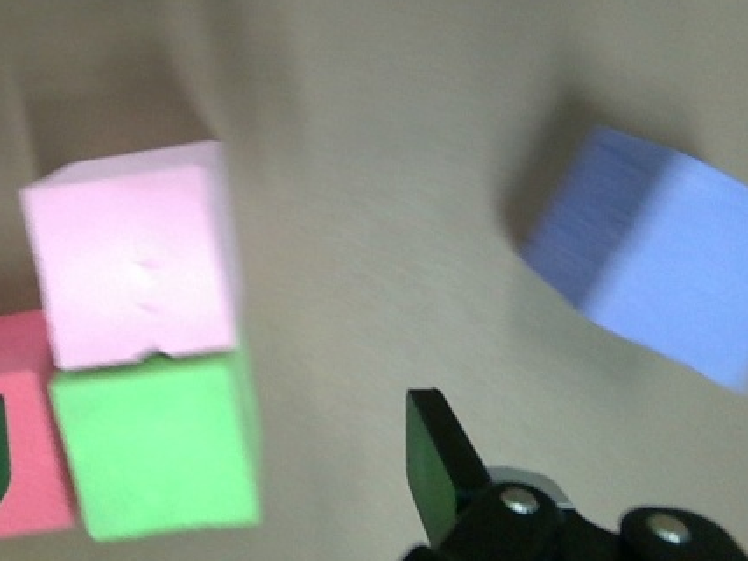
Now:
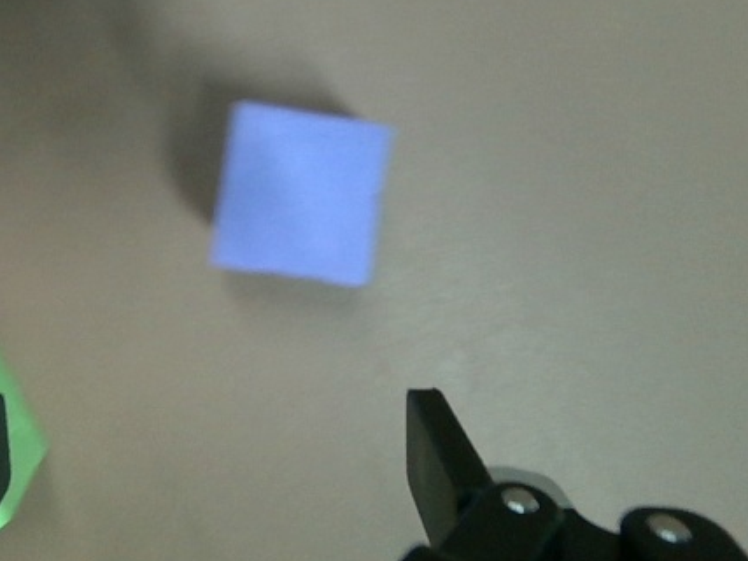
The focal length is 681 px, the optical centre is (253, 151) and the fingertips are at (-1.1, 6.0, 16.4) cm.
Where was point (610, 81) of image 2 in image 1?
out of view
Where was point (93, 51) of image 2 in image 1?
[453, 26]
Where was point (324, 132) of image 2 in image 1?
out of view
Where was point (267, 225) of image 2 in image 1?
[650, 291]
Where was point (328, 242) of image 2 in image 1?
[715, 331]
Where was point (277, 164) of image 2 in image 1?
[695, 230]
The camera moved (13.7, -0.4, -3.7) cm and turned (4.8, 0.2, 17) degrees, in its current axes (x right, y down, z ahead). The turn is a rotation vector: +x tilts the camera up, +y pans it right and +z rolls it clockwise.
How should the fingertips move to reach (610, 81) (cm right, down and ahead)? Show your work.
Same point in image 1: out of view, so can't triangulate
Depth by eye ≈ 31.2 cm
Right of the camera ≈ 16.5 cm
Down from the camera ≈ -3.3 cm
Offset = (right, down, depth) − fingertips = (16.5, -3.3, 31.2) − (-1.1, 6.0, 16.4) = (17.6, -9.3, 14.8) cm
Would closing now pinch that exact spot? no
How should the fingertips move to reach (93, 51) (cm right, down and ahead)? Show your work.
Same point in image 1: (453, 26)
Lens distortion: small
Without the rotation = (453, 26) rotated by (-4.8, -0.2, -17) degrees = (411, 32)
Parallax in x = 411 − 93 = 318 px
Pixels from centre = 411 − 253 = 158 px
Depth = (focal length × move right − pixels from centre × move ahead) ÷ parallax = (681 × 13.7 − 158 × (-3.7)) ÷ 318 = (9329.7 − (-584.6)) ÷ 318 = 9914.3 ÷ 318 = 31.2 cm
Right of the camera = (x − centre x) × depth ÷ focal length = (93 − 253) × 31.2 ÷ 681 = -7.3 cm
Down from the camera = (y − centre y) × depth ÷ focal length = (51 − 151) × 31.2 ÷ 681 = -4.6 cm
Offset = (right, down, depth) − fingertips = (-7.3, -4.6, 31.2) − (-1.1, 6.0, 16.4) = (-6.2, -10.6, 14.8) cm
Would closing now pinch that exact spot? no
